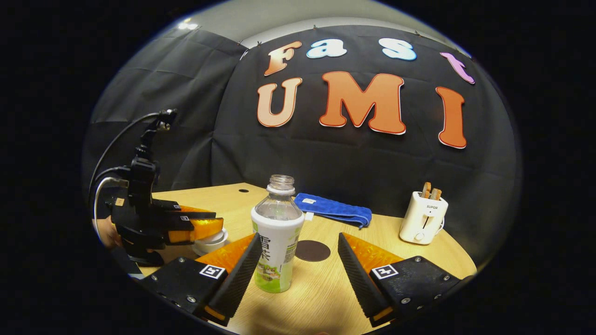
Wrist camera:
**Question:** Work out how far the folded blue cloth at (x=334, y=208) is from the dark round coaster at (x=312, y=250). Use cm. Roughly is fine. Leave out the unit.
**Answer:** 27

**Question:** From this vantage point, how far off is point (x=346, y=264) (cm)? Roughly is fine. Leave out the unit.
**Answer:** 10

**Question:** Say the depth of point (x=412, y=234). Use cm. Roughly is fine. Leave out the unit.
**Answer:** 31

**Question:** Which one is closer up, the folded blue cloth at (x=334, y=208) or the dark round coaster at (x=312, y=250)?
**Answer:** dark round coaster

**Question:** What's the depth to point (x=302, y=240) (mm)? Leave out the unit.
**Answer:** 366

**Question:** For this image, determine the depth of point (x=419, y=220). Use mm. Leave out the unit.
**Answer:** 297

